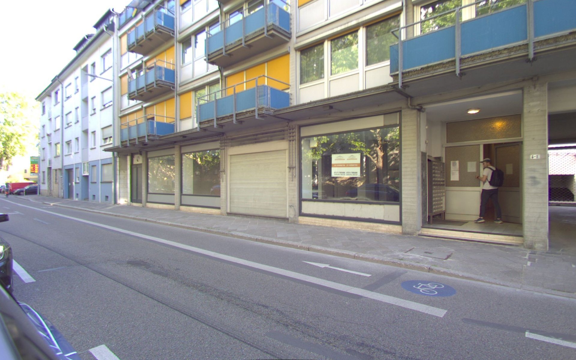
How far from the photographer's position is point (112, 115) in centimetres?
2189

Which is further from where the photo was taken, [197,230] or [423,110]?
[197,230]

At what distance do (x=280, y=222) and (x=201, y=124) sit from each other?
4.92 meters

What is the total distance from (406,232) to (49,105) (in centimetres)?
4429

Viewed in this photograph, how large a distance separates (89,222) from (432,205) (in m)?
13.1

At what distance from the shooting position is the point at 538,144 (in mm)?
6143

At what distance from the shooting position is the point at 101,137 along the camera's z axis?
23.6 m

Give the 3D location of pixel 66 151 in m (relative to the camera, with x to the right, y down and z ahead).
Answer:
(-22.61, -2.81, 31.11)

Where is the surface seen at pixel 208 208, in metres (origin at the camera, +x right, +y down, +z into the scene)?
(-3.57, 1.34, 14.15)

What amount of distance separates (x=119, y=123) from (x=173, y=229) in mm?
14045

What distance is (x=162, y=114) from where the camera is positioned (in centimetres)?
1704

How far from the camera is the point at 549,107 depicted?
6083 mm

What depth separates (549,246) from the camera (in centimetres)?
605

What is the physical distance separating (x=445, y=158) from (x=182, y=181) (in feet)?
40.3

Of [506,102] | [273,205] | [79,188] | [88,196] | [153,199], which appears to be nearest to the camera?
[506,102]

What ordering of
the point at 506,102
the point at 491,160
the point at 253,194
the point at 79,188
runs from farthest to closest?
1. the point at 79,188
2. the point at 253,194
3. the point at 491,160
4. the point at 506,102

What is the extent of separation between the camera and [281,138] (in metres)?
11.0

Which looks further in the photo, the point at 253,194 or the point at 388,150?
the point at 388,150

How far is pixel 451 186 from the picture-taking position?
30.9 ft

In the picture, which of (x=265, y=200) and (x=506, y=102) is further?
(x=265, y=200)

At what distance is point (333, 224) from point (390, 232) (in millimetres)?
1816

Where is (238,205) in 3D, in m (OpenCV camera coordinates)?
(-1.92, 1.10, 12.63)

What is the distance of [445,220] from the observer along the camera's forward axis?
358 inches
